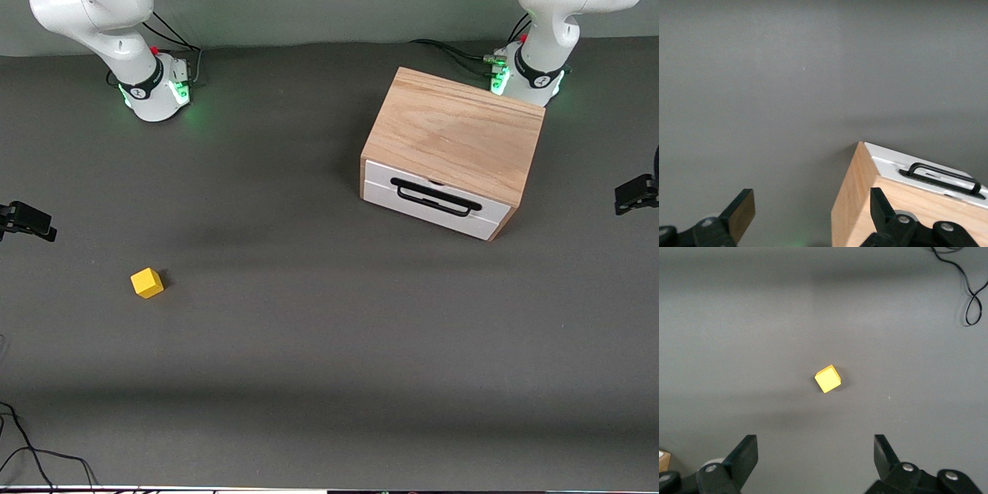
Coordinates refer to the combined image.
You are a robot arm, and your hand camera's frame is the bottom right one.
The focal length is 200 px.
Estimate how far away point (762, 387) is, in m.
0.58
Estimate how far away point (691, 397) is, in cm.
59.7
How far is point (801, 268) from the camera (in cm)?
51.2
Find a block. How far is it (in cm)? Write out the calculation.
Position in the image: (827, 379)
Opposite edges: (818, 385), (838, 373)
Size in pixels = √((838 − 818)² + (385 − 373)²) = 23 px
Actual size ≈ 6.0 cm
Distance from the camera = focal length × actual size / size in pixels = 200 × 6.0 / 23 = 52.2 cm
